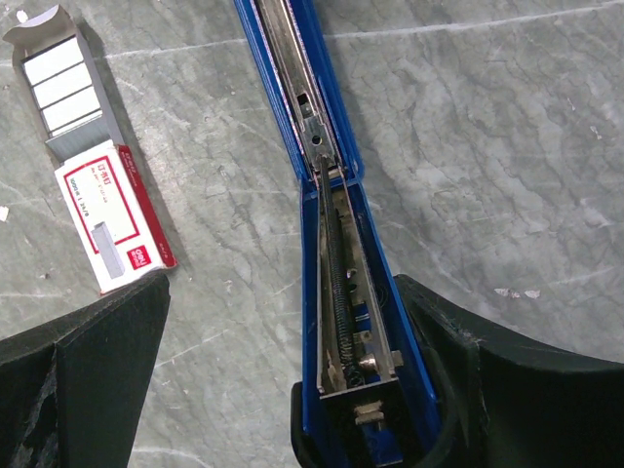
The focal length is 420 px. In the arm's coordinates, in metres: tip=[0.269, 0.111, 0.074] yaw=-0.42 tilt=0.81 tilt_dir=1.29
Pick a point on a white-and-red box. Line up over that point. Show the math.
White-and-red box: at (97, 175)
Going straight down, the gripper lands at: (301, 259)
Error right in the image ~ -0.098 m
Error up in the image ~ 0.041 m
Image right, in the arm's axes = (cos(yaw), sin(yaw)) = (cos(-0.42), sin(-0.42)) = (0.913, -0.408)
Image up, in the arm's axes = (-sin(yaw), cos(yaw)) = (0.408, 0.913)
Move = error right * image right + error up * image up = -0.098 * (0.913, -0.408) + 0.041 * (0.408, 0.913) = (-0.073, 0.077) m
New position = tip + move = (0.269, 0.111) + (-0.073, 0.077) = (0.196, 0.188) m
Length of the move = sqrt((-0.073)**2 + 0.077**2) = 0.106 m
Already lined up (within 0.02 m)? 0.106 >= 0.02, so no
